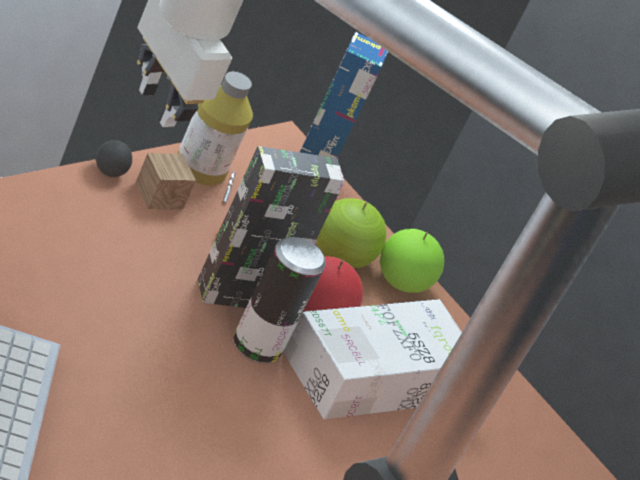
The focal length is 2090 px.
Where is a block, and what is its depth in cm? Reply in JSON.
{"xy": [165, 181], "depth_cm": 222.0}
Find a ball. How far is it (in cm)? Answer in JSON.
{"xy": [114, 158], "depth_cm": 223.1}
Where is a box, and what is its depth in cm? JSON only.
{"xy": [345, 97], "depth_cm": 230.5}
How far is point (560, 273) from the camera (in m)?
1.635
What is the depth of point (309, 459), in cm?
204.1
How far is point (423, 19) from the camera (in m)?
1.722
